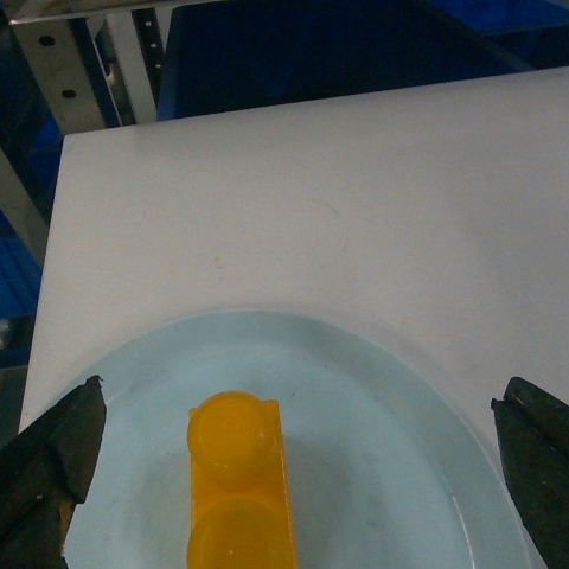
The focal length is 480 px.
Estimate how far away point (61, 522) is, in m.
0.083
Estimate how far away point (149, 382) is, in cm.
21.2
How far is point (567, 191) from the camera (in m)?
0.276
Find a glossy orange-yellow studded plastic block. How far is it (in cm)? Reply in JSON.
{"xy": [238, 477], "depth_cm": 13.4}
